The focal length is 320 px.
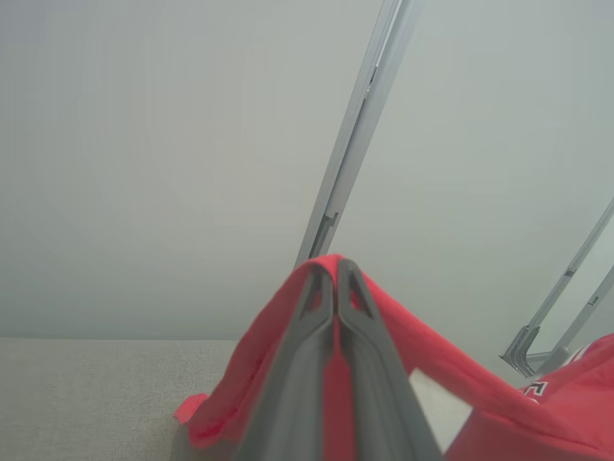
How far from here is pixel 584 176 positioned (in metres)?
0.872

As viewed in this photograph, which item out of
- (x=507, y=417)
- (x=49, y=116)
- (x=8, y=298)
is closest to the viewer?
(x=507, y=417)

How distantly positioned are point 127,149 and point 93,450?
412 mm

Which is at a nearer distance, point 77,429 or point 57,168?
point 77,429

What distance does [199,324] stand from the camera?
2.292 ft

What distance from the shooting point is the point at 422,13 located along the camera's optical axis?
572 millimetres

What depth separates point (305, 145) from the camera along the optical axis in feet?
2.012

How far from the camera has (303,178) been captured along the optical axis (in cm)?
63.9

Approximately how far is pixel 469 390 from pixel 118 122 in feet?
1.854

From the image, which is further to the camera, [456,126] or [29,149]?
[456,126]

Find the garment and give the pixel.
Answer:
[564,402]

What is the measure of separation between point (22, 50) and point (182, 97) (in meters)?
0.195

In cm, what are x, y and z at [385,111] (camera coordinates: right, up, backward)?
(15.7, 23.6, -63.5)

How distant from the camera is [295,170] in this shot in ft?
2.058

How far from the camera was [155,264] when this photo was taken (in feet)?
2.017

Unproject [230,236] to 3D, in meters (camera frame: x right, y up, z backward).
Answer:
(-0.146, -0.010, -0.639)

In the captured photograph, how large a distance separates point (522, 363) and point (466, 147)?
0.911m

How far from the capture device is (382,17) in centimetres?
55.7
